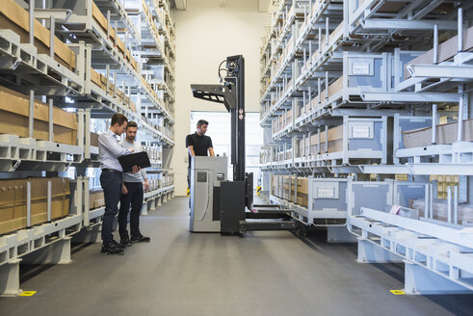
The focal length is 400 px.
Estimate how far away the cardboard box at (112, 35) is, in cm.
610.5
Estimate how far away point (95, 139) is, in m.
5.605
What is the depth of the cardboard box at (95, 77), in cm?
541.4
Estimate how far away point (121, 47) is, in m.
6.602
